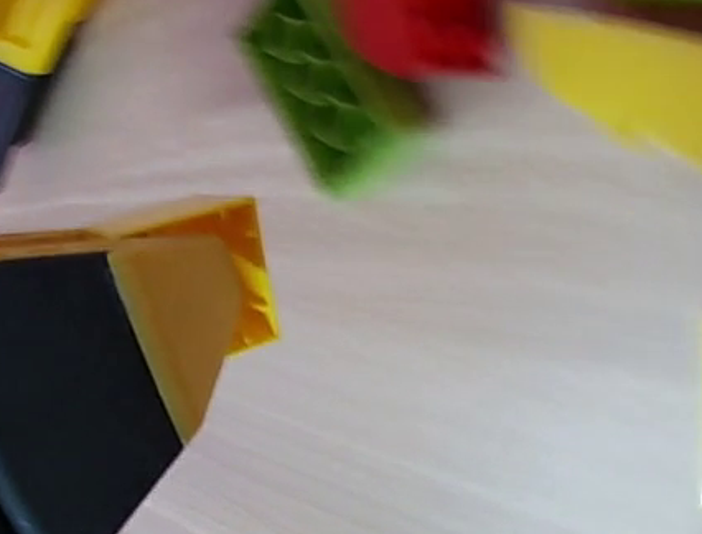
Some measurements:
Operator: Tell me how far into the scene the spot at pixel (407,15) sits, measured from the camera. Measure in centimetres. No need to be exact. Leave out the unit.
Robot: 15
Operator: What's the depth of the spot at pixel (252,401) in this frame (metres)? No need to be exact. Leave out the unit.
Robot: 0.28
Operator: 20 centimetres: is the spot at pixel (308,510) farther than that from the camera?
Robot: Yes.
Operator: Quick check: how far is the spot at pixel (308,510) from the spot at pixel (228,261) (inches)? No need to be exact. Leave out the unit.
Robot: 7
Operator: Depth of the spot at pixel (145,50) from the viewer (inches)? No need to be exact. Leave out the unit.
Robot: 11
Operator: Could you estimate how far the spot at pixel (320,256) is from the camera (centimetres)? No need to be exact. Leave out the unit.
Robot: 23
